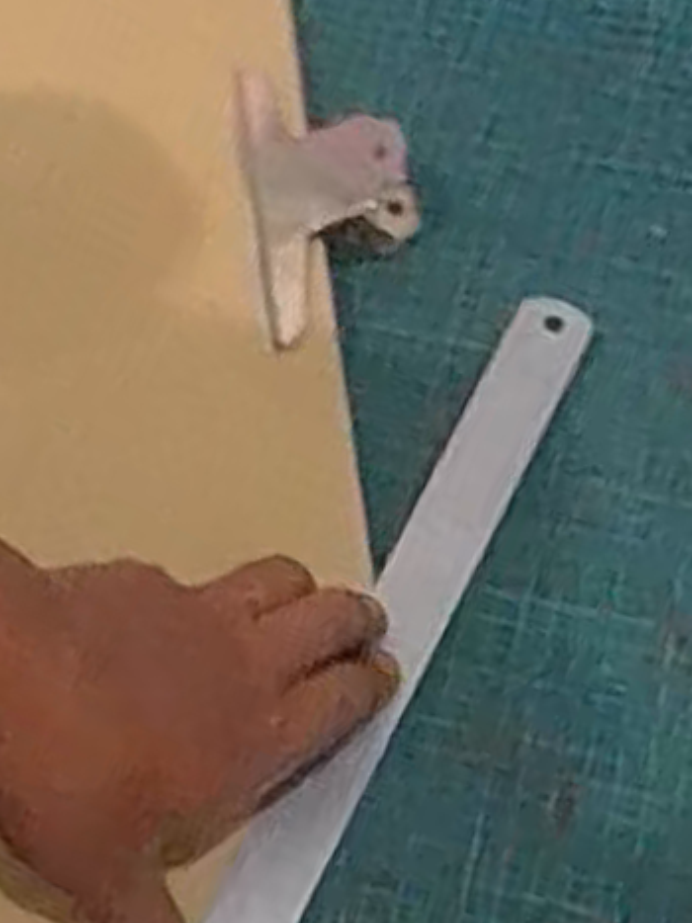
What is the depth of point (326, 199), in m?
0.553
